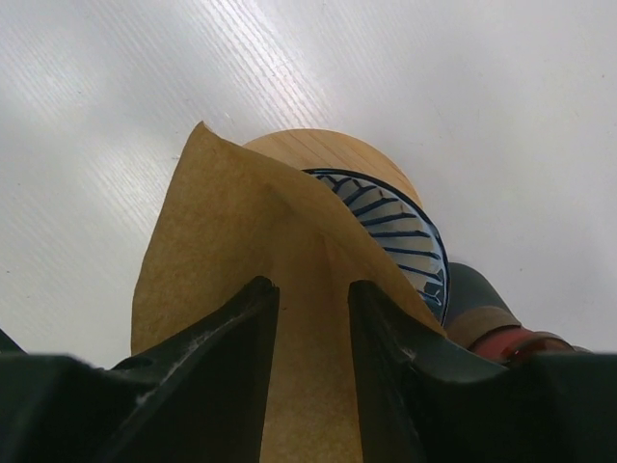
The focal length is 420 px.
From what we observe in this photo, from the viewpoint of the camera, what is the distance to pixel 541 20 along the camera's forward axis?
31.8cm

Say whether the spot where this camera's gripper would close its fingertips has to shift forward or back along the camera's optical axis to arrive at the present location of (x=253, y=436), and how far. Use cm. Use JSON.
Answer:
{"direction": "back", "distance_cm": 4.8}

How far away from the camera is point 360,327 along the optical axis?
115mm

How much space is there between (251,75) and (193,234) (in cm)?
21.9

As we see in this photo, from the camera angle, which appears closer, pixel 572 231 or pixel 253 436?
pixel 253 436

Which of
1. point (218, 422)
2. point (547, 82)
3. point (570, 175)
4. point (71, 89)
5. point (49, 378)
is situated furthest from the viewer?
point (570, 175)

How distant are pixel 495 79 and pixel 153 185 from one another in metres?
0.280

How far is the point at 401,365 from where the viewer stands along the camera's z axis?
0.228 feet

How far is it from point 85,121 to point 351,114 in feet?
0.643

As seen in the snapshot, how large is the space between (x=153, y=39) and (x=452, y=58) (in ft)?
0.731

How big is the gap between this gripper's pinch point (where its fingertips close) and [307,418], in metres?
0.050

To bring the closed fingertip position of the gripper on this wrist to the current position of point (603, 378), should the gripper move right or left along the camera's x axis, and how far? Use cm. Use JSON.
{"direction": "right", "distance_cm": 2.1}

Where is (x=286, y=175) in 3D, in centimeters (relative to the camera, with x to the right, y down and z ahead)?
(-0.6, -1.6, 11.6)

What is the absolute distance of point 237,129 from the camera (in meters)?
0.315

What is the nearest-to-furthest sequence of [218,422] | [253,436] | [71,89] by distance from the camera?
[218,422], [253,436], [71,89]

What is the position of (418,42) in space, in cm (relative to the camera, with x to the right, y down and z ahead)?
(8.5, -14.4, 31.3)

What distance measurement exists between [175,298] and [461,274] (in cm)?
27.3

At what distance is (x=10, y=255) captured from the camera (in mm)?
321

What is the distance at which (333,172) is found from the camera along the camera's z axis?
0.142 metres

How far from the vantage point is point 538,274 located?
1.223ft

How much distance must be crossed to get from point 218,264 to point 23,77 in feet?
0.872

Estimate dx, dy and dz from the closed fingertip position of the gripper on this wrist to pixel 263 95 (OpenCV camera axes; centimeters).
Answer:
(-3.5, -12.0, 16.2)

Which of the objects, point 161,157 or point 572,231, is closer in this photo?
point 161,157

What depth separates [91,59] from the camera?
294 mm

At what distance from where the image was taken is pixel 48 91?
29.6 cm

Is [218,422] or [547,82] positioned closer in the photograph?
[218,422]

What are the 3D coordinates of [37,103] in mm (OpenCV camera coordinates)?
(-192, -91, 297)
